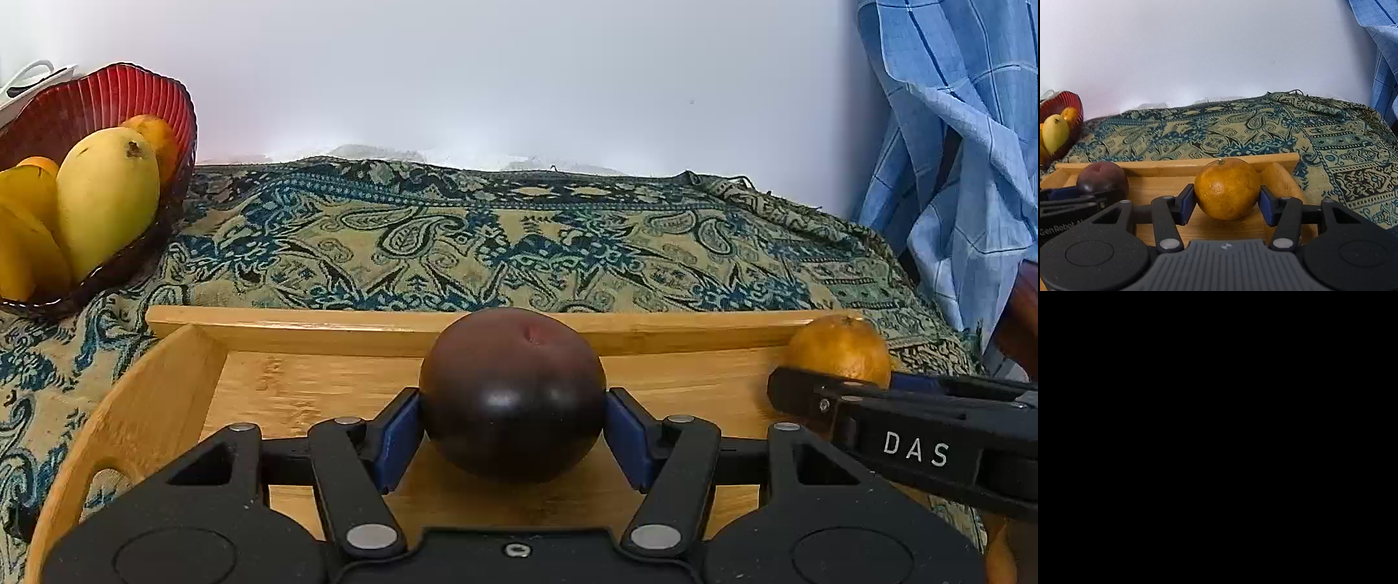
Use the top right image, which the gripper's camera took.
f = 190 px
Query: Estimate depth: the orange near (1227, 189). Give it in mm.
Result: 120
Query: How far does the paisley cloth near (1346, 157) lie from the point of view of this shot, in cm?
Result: 21.7
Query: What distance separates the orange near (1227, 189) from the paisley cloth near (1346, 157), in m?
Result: 0.191
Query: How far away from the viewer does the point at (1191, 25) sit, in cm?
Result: 38.9
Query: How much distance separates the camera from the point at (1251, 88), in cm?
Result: 46.9
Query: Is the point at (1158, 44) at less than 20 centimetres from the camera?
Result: No.
